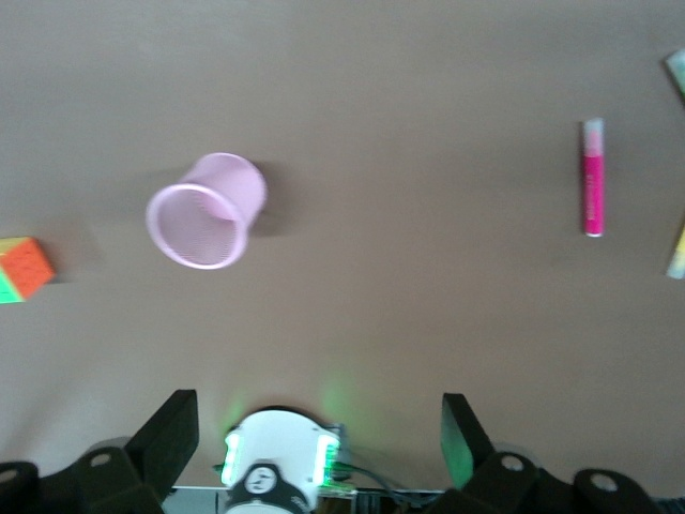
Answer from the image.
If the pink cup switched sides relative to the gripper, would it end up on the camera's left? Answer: no
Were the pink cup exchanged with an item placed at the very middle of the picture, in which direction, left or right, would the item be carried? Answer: left
